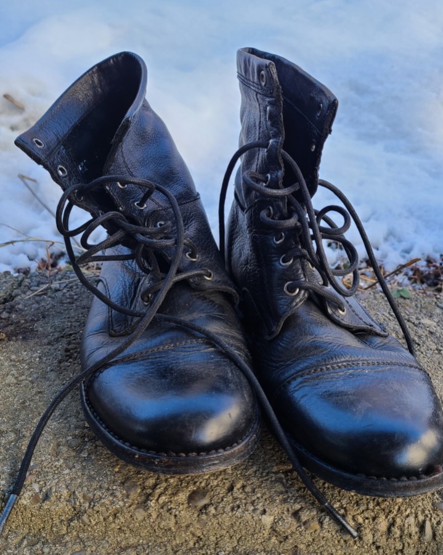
What's the distance from my viewpoint to pixel (325, 300)? Answer in cm.
61.6cm

How far back from the lens is the boot toe cap at (174, 405)? Answer in cm.
53.4cm

Tell me the distance from the camera to the black leather boot at (145, 280). Answer in cm.
61.7cm

How much farther from the viewer is the boot shaft at (109, 138) than the boot sole at (170, 457)? Answer in cm.
11.4cm

please estimate depth for pixel (316, 349)
Answer in cm.
58.7cm

From where this photo was taken, how far away is pixel (267, 330)? Answer in cm.
62.0cm

